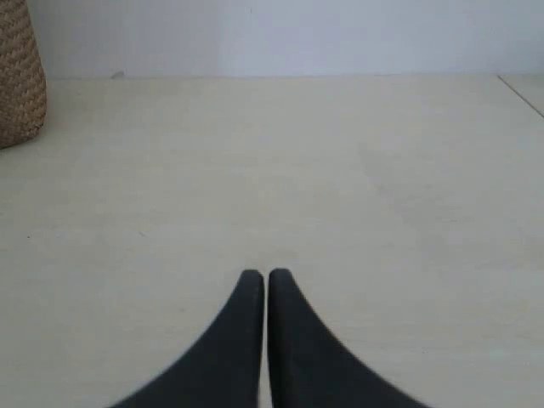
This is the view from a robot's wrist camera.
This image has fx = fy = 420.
I want to know how far the spot at (430, 315) is from the wicker basket near (18, 76).
~18.7 inches.
I want to know how far the spot at (322, 394) is from the spot at (134, 162).
~16.9 inches.
I want to know how far the spot at (384, 228) is from the spot at (268, 70).
~14.4 inches.
